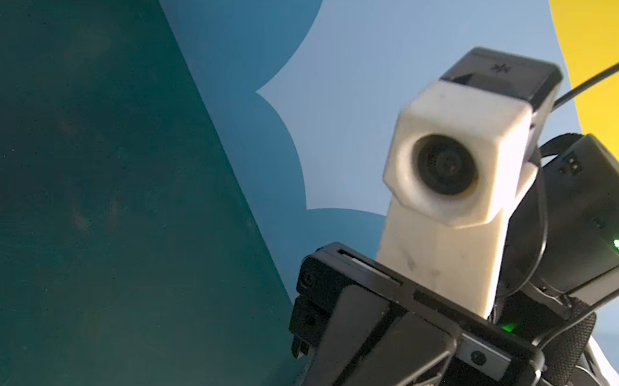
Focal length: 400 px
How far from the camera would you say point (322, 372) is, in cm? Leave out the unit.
12.6
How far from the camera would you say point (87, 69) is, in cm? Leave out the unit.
51.1
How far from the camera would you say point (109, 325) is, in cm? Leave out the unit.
38.4
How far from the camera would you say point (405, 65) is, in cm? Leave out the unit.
65.4
